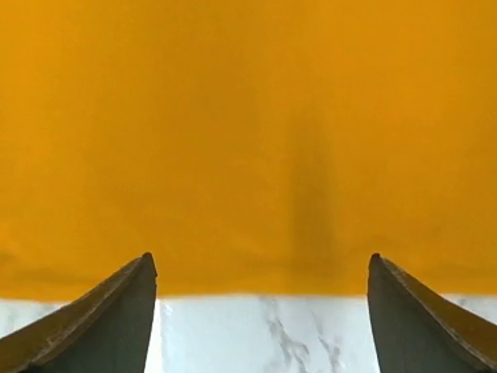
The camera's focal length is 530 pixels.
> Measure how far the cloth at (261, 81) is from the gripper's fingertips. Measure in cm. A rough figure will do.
15 centimeters.
